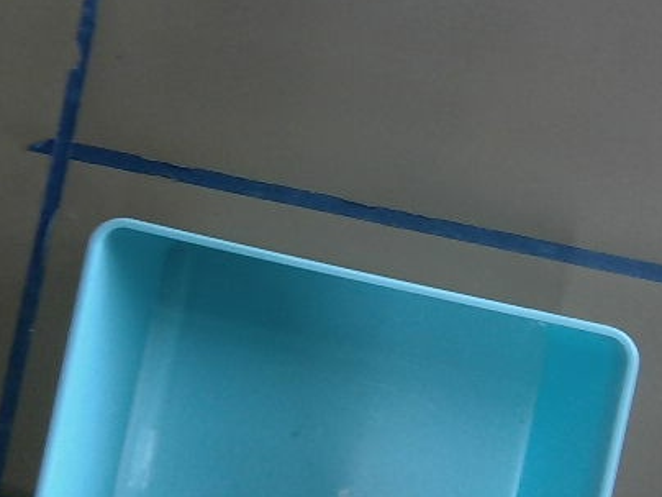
What's the range from the camera to the surface at 323,458? Answer in m. about 0.441 metres
camera to the surface at 539,212 distance pls
Answer in m. about 0.434 metres
Find the distance between the bin near 321,443 and the camera. Answer in m. about 0.441 metres
How far is the bin near 321,443 away from the surface at 113,31? Answer in m. about 0.266 metres
How far off is the surface at 215,417 from whoever took this picture? Answer in m. about 0.442 metres
What's the range from the camera to the surface at 494,389? Answer in m. about 0.437 metres
